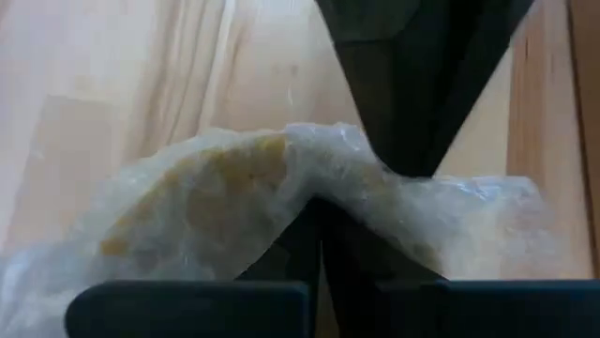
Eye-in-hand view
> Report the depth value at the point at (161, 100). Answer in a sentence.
Looking through the camera, the point at (161, 100) is about 0.140 m away.
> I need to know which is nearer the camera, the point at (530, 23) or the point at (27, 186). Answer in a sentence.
Checking the point at (530, 23) against the point at (27, 186), the one with less depth is the point at (27, 186).
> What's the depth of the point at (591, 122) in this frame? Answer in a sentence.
Seen from the camera, the point at (591, 122) lies at a depth of 0.162 m.
